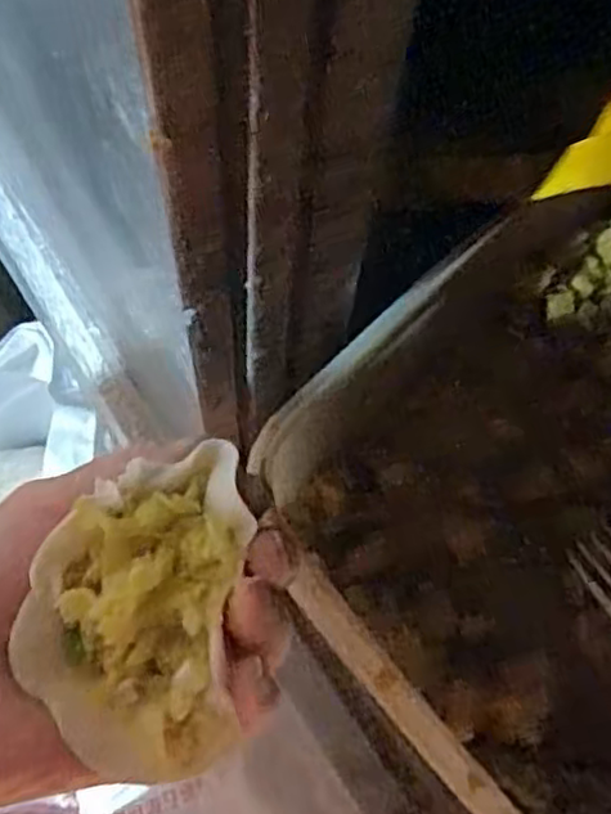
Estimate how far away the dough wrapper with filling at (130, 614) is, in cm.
23.2
